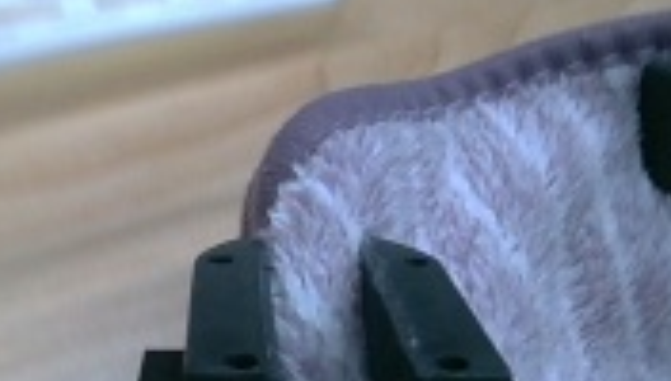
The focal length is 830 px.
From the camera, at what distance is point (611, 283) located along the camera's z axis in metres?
0.139

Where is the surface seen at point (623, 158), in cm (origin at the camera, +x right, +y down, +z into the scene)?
(4.6, -0.5, 14.2)

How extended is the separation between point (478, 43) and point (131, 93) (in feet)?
0.424

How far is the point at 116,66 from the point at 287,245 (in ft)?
0.411

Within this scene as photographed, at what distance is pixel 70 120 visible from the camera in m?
0.195

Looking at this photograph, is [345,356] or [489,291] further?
[489,291]

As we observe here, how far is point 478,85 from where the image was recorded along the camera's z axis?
13.4 cm

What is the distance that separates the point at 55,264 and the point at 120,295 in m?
0.015

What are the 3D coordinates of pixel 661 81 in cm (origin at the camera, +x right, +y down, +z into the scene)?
(4.8, -1.6, 13.2)

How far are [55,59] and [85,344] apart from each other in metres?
0.077

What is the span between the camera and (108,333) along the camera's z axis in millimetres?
153

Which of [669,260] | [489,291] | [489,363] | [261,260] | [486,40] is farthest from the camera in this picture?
[486,40]

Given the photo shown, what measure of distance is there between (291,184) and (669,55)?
67mm

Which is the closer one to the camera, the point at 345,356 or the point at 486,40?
the point at 345,356

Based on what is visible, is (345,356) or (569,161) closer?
(345,356)

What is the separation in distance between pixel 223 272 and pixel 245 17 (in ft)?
0.494

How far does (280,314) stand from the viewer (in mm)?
94

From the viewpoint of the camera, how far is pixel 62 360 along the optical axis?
145 millimetres

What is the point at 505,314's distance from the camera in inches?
4.78

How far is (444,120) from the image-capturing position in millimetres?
130

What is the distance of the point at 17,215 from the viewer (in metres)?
0.167

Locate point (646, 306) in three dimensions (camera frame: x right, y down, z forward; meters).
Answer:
(0.051, 0.020, 0.144)

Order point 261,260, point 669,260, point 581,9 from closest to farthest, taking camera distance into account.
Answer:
point 261,260 → point 669,260 → point 581,9
